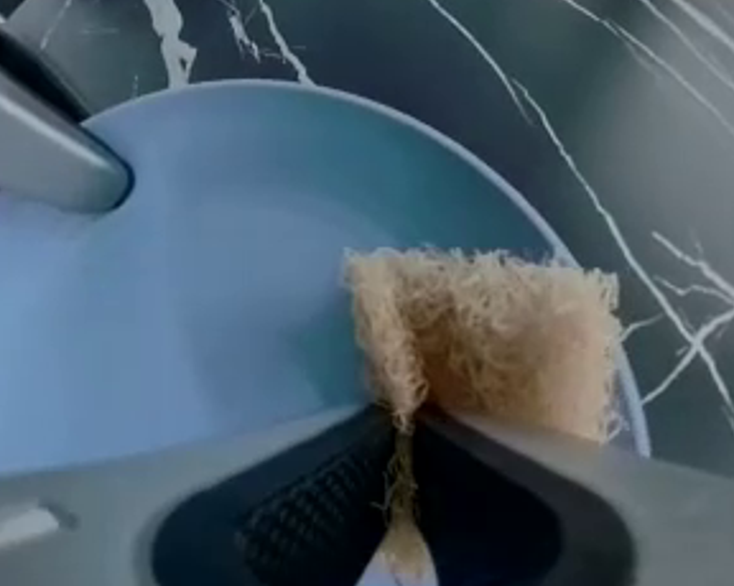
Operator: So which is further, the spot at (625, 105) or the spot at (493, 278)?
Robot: That's the spot at (625, 105).
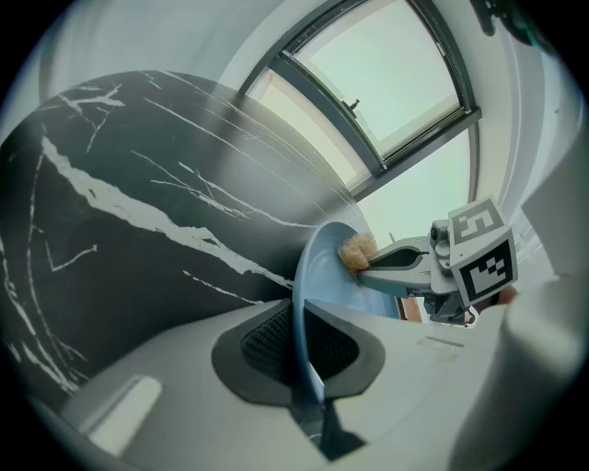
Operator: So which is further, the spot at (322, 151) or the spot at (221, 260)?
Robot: That's the spot at (322, 151).
